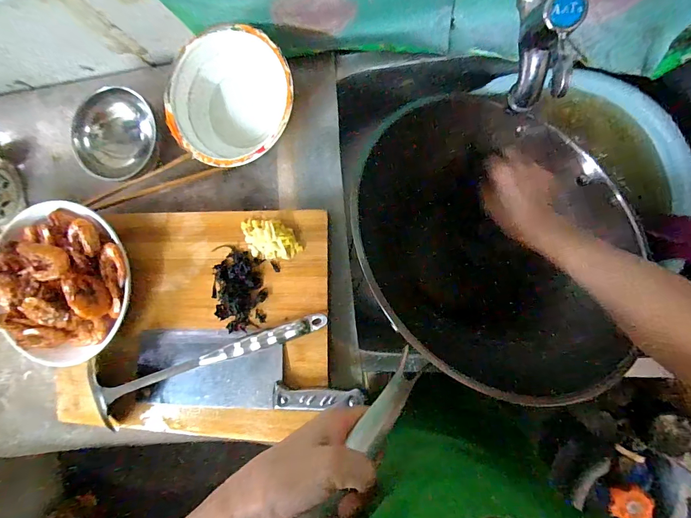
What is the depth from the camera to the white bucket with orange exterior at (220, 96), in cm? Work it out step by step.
Opposite edges: (228, 26), (228, 168)
Actual size across the view ≈ 16.7 cm
Size in the image = 168 − 26 = 142 px
Focal length ≈ 360 px
Distance = focal length × actual size / size in the image = 360 × 16.7 / 142 = 42.3 cm
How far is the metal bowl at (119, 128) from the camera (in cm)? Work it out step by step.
Opposite edges: (117, 86), (117, 182)
Actual size across the view ≈ 12.0 cm
Size in the image = 182 − 86 = 96 px
Distance = focal length × actual size / size in the image = 360 × 12.0 / 96 = 45.0 cm
